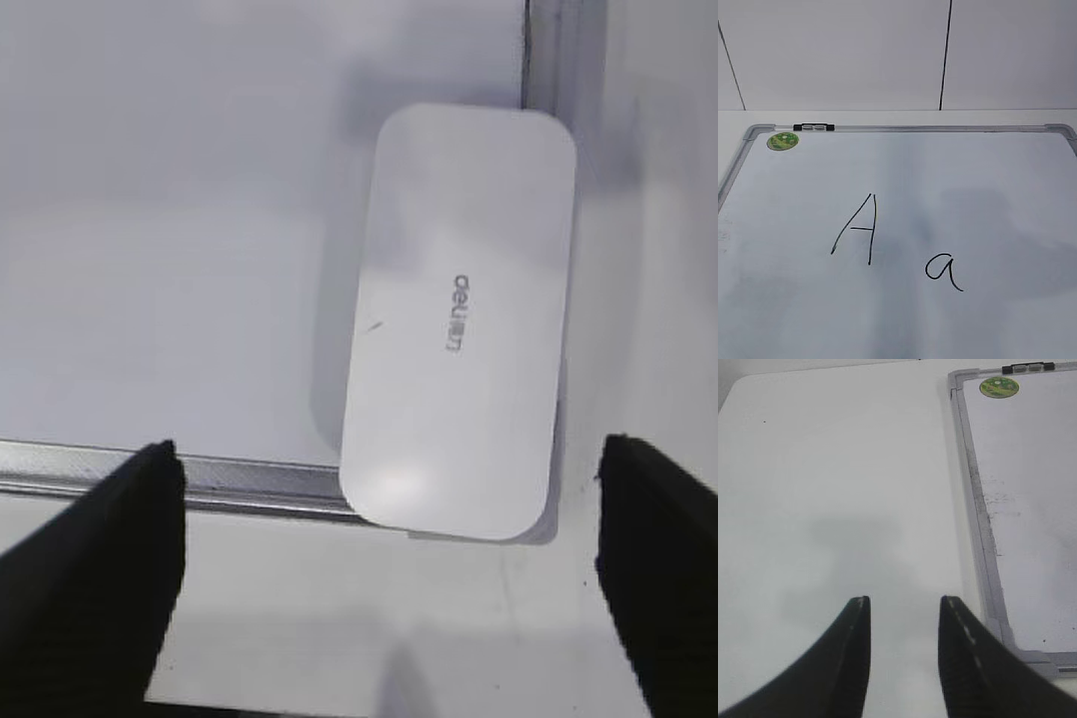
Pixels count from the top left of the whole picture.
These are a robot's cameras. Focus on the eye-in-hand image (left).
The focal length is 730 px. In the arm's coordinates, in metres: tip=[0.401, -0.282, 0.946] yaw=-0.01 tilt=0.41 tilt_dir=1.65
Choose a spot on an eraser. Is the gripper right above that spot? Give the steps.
Eraser: at (458, 322)
Spot straight below the gripper: (394, 413)
Gap right in the image ~ 0.019 m
Gap up in the image ~ 0.026 m
Image right, in the arm's axes = (cos(yaw), sin(yaw)) = (cos(-0.01), sin(-0.01)) = (1.000, -0.010)
Image up, in the arm's axes = (-sin(yaw), cos(yaw)) = (0.010, 1.000)
Move = gap right * image right + gap up * image up = 0.019 * (1.000, -0.010) + 0.026 * (0.010, 1.000) = (0.019, 0.026) m
Goal = tip + move = (0.401, -0.282) + (0.019, 0.026) = (0.420, -0.256) m
Distance to move = sqrt(0.019**2 + 0.026**2) = 0.032 m
Lined up (within 0.02 m)? 0.032 >= 0.02, so no
